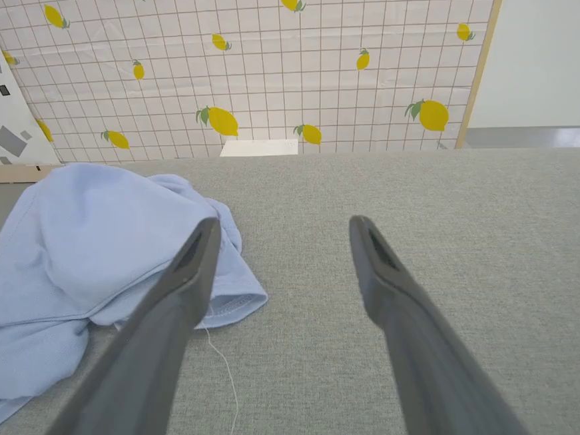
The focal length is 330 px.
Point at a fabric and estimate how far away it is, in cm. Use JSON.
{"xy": [544, 238], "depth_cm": 27.7}
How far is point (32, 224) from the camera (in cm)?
26.0
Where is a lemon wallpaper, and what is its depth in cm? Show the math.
Position in the image: (165, 64)
Endpoints: (12, 69), (475, 69)
Span in pixels = 475 − 12 = 463 px
Physical span ≈ 125.3 cm
Distance = focal length × physical span / span in pixels = 330 × 125.3 / 463 = 89.3 cm
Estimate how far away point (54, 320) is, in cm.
23.0
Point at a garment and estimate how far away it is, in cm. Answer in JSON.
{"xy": [100, 223], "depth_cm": 25.5}
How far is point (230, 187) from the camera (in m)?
0.386
